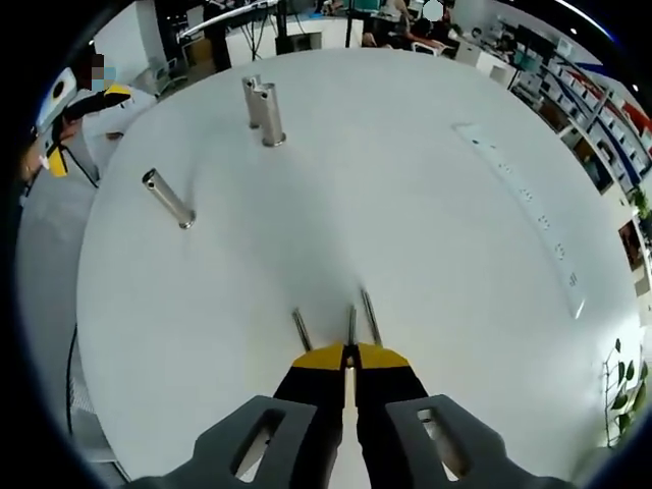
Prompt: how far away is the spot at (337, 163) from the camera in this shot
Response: 18.5 cm

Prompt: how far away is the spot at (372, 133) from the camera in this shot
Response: 20.8 cm

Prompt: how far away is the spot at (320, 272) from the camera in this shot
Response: 14.2 cm

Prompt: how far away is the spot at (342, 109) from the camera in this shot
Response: 23.0 cm

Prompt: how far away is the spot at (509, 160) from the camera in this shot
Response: 21.9 cm

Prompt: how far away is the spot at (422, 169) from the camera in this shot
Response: 18.8 cm

